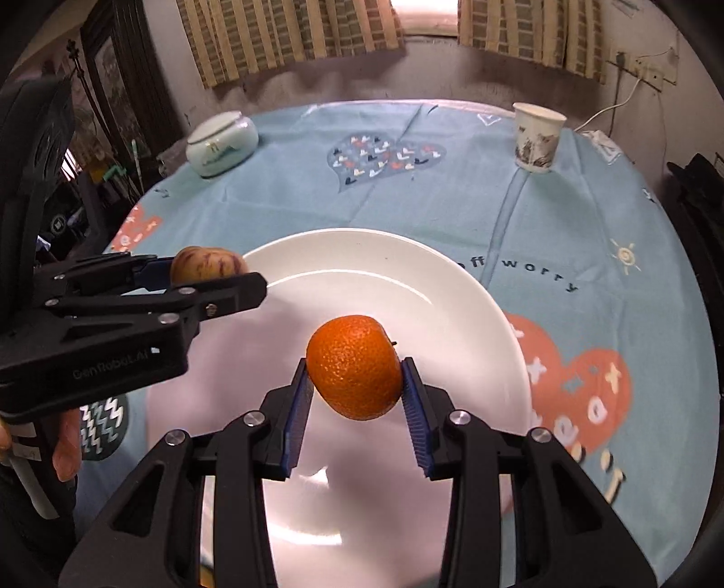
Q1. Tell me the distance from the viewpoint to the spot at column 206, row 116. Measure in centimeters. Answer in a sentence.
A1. The distance from the camera to the spot at column 206, row 116 is 107.1 cm.

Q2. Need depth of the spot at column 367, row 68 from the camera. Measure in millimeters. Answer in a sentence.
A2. The spot at column 367, row 68 appears at a camera distance of 743 mm.

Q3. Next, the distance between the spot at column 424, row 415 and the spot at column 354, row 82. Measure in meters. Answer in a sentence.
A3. In the real scene, the spot at column 424, row 415 and the spot at column 354, row 82 are separated by 1.098 m, point to point.

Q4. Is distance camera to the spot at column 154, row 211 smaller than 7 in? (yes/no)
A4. No

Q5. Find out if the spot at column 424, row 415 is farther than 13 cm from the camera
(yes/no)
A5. No

